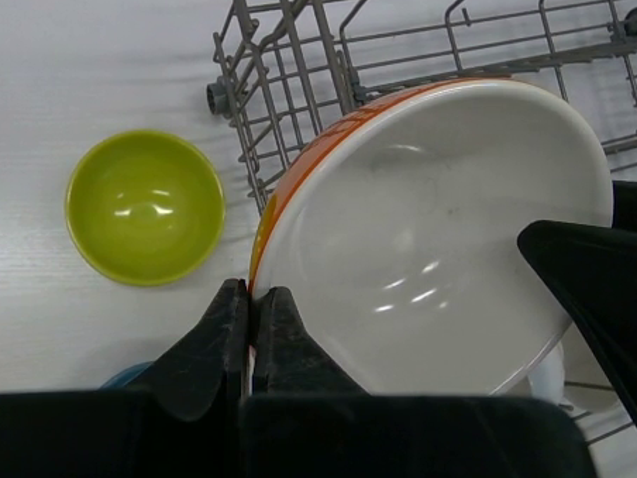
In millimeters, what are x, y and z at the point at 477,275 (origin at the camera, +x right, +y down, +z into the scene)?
(57, 13, 205)

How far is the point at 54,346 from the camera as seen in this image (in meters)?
0.415

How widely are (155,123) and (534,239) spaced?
14.04 inches

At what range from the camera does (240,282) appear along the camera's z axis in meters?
0.143

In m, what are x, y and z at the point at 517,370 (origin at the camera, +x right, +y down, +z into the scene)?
(0.069, 0.045, 0.196)

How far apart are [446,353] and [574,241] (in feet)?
0.199

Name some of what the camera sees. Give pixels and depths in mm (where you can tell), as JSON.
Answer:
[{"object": "lime bowl", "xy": [144, 206], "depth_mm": 422}, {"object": "orange outer band", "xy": [323, 145]}, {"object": "grey wire dish rack", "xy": [220, 97]}]

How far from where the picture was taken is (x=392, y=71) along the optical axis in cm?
52.4

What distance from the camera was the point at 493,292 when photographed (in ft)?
0.666

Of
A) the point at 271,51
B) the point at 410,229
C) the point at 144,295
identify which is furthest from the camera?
the point at 271,51

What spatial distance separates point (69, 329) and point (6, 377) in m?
0.057

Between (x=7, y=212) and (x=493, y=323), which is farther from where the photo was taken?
(x=7, y=212)

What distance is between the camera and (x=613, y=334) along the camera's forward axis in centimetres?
16.6

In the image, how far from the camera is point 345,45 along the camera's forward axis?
50.2cm

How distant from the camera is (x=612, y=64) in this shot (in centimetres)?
60.7

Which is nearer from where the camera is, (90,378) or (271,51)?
(90,378)

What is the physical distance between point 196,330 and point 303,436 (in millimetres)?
76

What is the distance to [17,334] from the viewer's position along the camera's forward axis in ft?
1.335
